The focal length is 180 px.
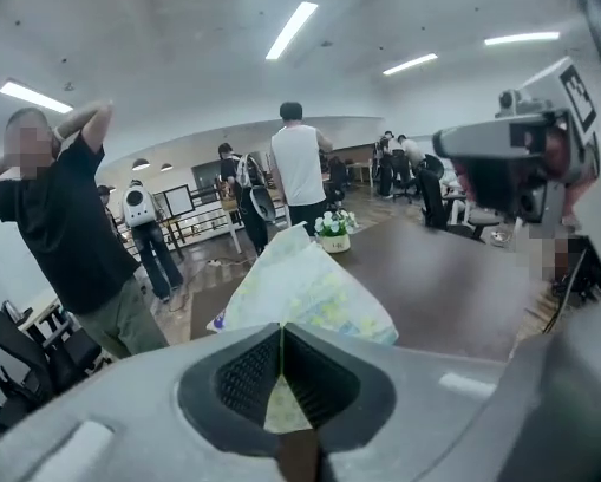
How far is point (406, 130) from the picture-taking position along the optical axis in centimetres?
436.2

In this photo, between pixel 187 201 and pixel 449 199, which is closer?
pixel 449 199

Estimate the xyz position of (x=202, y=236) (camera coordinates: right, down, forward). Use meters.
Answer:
(-2.131, -0.085, 3.561)

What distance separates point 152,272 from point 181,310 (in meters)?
0.60

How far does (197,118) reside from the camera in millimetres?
2751

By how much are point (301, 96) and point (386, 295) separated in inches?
183.08

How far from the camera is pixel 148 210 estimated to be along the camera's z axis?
4.812 ft

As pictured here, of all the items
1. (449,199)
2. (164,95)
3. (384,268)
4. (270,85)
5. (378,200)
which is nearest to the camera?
(384,268)

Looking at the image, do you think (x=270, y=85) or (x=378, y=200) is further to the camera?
(x=378, y=200)

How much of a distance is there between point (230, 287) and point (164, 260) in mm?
1883

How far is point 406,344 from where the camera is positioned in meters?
0.38

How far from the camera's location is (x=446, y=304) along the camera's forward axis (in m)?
0.45

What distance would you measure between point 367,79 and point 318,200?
5.24 meters

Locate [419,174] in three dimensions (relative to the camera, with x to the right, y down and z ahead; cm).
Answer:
(90.6, -49.5, 118.4)

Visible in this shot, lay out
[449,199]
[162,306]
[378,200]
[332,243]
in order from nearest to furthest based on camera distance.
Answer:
[332,243] → [449,199] → [162,306] → [378,200]

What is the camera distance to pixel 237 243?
2.69 metres

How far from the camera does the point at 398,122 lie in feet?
14.53

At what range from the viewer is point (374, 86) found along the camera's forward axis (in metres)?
4.17

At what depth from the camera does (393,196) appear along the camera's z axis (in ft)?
14.07

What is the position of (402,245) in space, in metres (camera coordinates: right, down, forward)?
(0.478, 0.021, 0.792)

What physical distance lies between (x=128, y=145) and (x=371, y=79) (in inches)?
252.45

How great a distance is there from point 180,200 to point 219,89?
2.47 m
